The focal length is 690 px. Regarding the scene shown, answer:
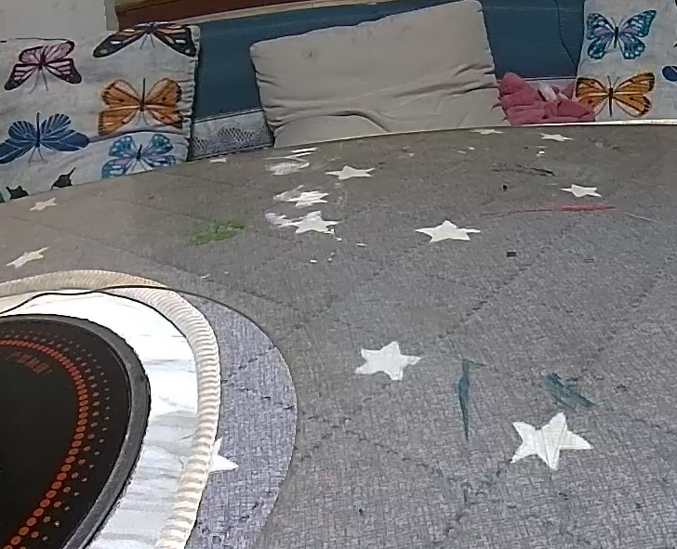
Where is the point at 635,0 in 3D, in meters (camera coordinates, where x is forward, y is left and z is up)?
(1.703, -0.765, 0.798)

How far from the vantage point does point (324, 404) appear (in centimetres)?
22.5

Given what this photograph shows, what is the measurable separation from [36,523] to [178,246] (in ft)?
0.66

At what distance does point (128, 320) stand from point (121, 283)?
0.04 m

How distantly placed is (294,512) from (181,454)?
0.05 meters

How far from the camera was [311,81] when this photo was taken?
1710 millimetres

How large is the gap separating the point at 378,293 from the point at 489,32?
65.60 inches

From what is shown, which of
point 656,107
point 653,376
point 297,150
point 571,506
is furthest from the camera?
point 656,107

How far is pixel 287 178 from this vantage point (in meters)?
0.46

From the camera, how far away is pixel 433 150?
0.48 meters

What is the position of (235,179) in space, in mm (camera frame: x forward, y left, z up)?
(472, 71, 66)

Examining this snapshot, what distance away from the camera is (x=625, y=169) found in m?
0.43

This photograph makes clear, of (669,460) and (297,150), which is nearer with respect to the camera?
(669,460)

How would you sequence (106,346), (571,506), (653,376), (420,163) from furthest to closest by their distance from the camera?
(420,163) → (106,346) → (653,376) → (571,506)

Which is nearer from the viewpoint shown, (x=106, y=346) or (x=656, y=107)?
(x=106, y=346)

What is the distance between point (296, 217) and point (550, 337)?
0.18 meters

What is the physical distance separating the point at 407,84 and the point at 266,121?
368mm

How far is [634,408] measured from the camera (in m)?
0.20

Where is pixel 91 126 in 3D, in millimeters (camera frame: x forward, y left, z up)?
(1655, 625, 388)

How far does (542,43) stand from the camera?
1.80 m

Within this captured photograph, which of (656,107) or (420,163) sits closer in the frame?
(420,163)

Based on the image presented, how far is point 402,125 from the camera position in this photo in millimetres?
1656

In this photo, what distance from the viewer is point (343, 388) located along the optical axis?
0.23m
